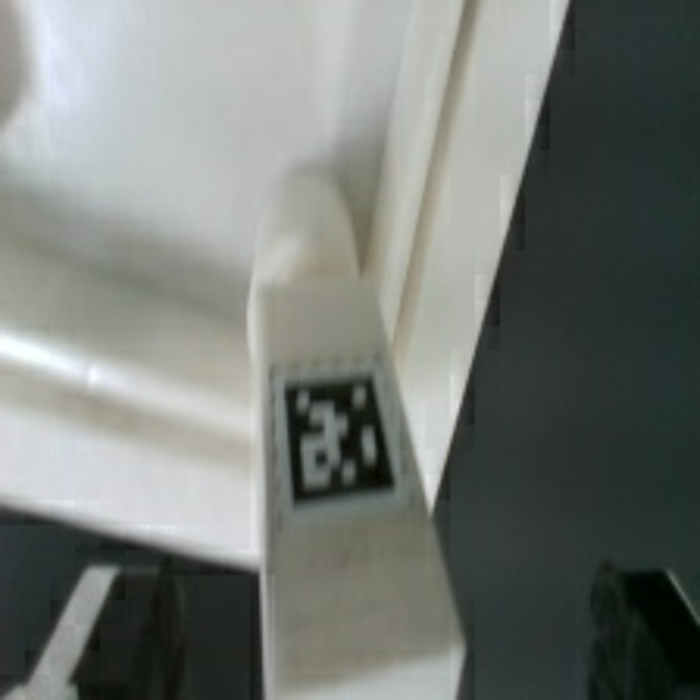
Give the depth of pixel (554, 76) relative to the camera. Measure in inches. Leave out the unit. 6.0
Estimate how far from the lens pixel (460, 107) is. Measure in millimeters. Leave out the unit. 124
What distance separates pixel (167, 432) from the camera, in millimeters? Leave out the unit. 147
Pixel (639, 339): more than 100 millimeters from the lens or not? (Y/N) Y
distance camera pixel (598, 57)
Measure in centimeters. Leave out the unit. 15.3
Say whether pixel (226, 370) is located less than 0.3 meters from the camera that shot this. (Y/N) Y
